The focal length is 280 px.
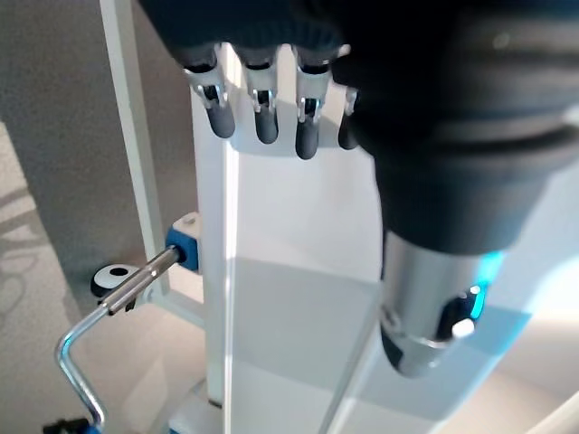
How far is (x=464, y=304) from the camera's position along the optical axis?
2.77 inches

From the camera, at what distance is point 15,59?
38.7cm

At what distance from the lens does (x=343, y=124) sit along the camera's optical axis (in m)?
0.154

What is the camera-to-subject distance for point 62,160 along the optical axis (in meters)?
0.474

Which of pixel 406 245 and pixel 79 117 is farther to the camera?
pixel 79 117

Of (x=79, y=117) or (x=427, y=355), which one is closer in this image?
(x=427, y=355)

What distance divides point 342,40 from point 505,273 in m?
0.151

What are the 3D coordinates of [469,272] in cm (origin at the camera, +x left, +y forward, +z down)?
(-4.0, 6.5, 0.9)

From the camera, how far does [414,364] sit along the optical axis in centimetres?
8.9

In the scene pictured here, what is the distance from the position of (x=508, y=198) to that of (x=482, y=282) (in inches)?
0.90

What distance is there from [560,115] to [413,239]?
0.033 metres

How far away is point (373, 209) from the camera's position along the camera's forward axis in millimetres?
166

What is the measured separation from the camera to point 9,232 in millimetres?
446

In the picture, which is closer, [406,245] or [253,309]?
[406,245]

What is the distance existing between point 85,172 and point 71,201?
0.188 ft

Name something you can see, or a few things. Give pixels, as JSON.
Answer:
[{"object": "blue fitting", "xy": [185, 249]}, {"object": "white bed board", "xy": [298, 262]}, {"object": "crank", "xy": [71, 367]}, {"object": "small castor", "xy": [112, 279]}]

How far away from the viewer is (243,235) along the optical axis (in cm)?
21.4

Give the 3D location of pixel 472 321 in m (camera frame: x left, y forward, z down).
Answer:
(-0.046, 0.074, 0.024)
